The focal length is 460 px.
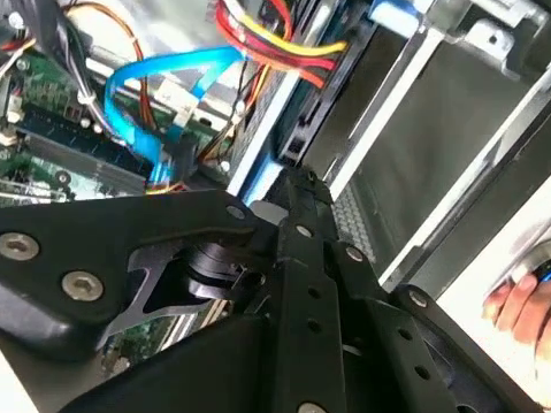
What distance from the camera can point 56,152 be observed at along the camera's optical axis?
0.316 m

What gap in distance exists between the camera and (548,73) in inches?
6.36

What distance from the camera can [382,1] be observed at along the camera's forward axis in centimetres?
15.5

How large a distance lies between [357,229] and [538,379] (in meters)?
0.269

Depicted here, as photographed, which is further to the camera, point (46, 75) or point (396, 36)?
point (46, 75)

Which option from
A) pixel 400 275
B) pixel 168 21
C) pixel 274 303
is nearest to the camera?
pixel 274 303

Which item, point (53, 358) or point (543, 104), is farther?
point (543, 104)

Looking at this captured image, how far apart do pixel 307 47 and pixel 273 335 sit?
5.00 inches

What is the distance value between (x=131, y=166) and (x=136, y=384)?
0.889ft

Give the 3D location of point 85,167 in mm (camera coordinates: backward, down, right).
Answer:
(-330, -28, -138)

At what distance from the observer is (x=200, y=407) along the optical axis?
0.063 metres

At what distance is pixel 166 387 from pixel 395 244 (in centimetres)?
21.1

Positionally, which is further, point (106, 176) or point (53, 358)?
point (106, 176)

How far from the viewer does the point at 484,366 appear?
3.98 inches

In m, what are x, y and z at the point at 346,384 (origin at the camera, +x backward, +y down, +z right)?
(-0.081, 0.032, 0.013)

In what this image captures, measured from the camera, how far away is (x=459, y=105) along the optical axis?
243 millimetres

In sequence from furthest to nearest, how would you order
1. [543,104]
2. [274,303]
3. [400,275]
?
[400,275], [543,104], [274,303]

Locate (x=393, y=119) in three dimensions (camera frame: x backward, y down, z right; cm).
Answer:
(-32.3, -6.1, 8.3)

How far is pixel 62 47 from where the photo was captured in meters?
0.231

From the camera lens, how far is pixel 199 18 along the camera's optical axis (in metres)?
0.307

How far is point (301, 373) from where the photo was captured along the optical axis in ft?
0.227

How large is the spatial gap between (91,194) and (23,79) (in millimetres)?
93

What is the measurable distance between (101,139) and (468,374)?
0.288 metres
